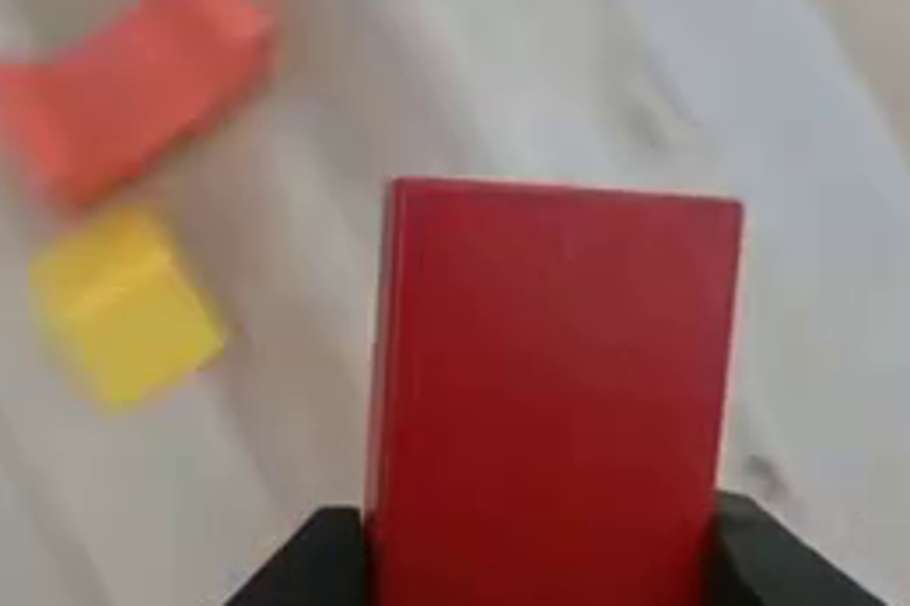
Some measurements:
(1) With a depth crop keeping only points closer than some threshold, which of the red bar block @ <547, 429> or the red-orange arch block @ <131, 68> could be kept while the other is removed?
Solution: the red bar block
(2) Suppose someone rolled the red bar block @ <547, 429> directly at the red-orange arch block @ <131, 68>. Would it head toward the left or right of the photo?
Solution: left
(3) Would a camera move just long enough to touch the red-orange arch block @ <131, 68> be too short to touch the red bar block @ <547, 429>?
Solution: no
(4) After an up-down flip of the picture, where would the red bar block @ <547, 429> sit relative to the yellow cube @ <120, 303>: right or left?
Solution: right
